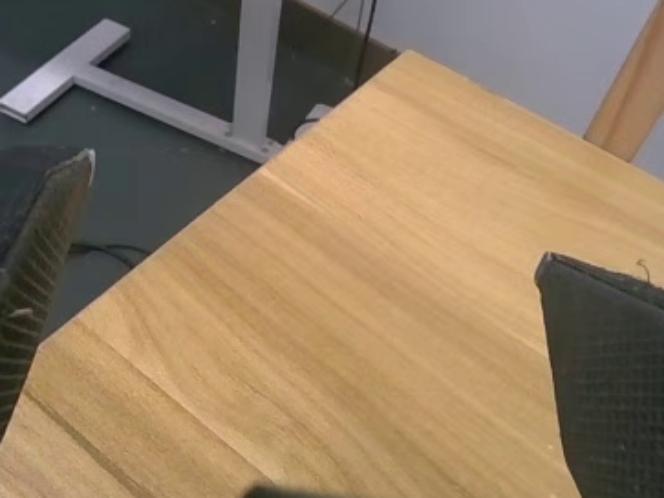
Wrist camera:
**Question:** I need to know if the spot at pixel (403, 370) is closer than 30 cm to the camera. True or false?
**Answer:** true

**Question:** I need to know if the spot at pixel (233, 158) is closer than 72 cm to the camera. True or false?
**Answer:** false

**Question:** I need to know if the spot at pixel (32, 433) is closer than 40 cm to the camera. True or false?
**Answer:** true

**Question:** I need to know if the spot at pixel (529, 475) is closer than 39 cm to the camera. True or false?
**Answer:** true

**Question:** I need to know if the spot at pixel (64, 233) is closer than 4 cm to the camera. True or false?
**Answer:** false

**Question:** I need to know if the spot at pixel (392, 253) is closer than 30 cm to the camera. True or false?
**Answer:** true

